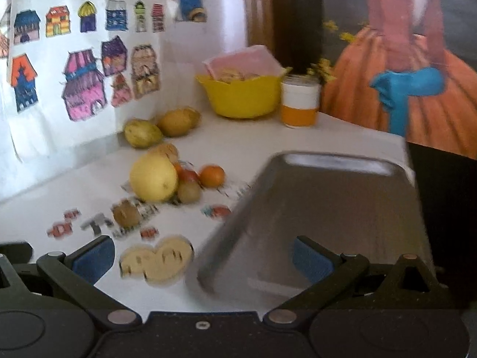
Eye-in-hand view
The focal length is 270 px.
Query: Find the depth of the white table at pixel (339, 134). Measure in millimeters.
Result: 511 mm.
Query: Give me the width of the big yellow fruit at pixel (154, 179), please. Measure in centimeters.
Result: 6 cm.
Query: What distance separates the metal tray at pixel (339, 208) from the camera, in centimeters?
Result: 28 cm.
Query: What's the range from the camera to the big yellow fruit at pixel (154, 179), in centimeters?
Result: 30 cm.
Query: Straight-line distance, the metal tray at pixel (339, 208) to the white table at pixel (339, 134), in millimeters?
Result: 285 mm.
